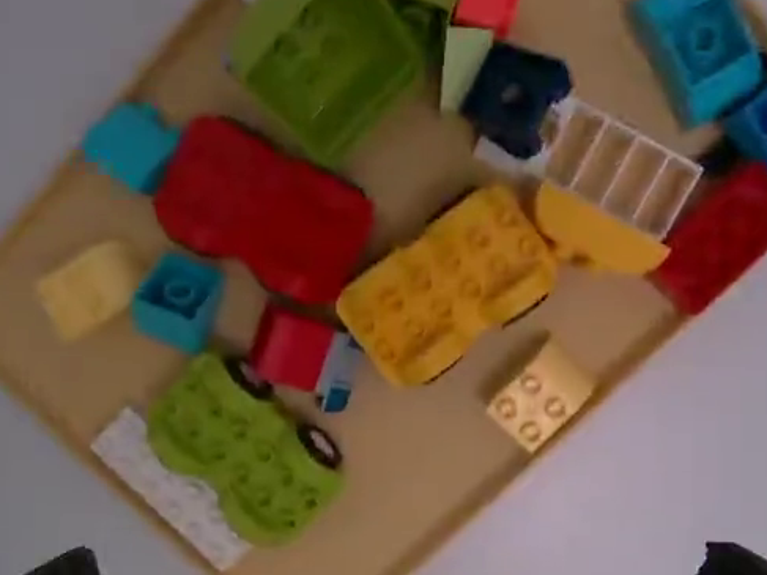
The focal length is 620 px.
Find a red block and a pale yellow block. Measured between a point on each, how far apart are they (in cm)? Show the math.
Red block: at (729, 235), depth: about 27.5 cm
Pale yellow block: at (540, 396), depth: about 29.2 cm
Gap in the image plane: about 11.0 cm
Depth gap = 29.2 - 27.5 = 1.7 cm
Straight-line distance = sqrt(gap in the image plane^2 + depth gap^2) = sqrt(11.0^2 + 1.7^2) = 11.1 cm
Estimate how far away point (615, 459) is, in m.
0.316
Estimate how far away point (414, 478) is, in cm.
32.1
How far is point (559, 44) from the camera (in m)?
0.284
